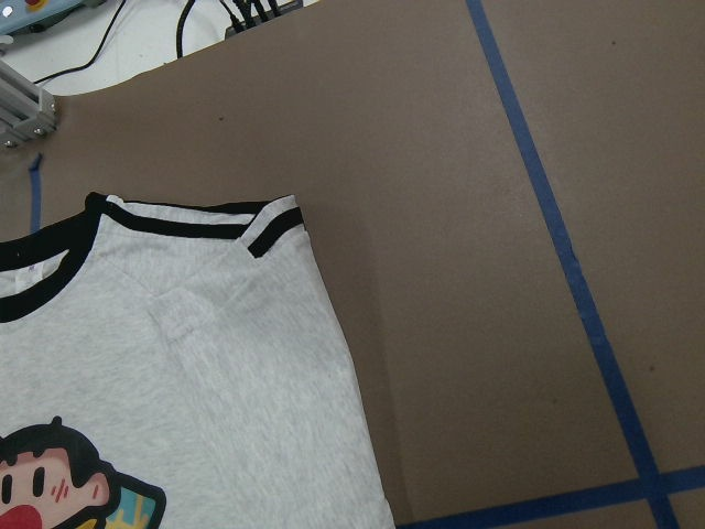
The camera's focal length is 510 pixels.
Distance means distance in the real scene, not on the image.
The spot at pixel (x=34, y=283) and the spot at pixel (x=94, y=317): distance? Spell it out.
Answer: Seventy-two millimetres.
Camera distance of the spot at pixel (x=210, y=358)? Spell it out.
Answer: Three hundred fifty millimetres.
Could you work out the distance between the spot at pixel (x=590, y=137) and the spot at pixel (x=119, y=49)? Spell it out.
Answer: Five hundred seventy-four millimetres.
Give me the range from the camera to the spot at pixel (x=590, y=137). Spell it out.
Answer: Three hundred thirty-one millimetres.
Please tell me the depth of the spot at pixel (x=364, y=143) as seen from the camera. Spell it out.
Answer: Three hundred seventy-seven millimetres.
Compare the depth of the spot at pixel (x=119, y=49) and the spot at pixel (x=34, y=283); which is closer to the camera?
Answer: The spot at pixel (x=34, y=283).
For this photo, is the spot at pixel (x=94, y=317) or the spot at pixel (x=640, y=263) closer to the camera?
Answer: The spot at pixel (x=640, y=263).
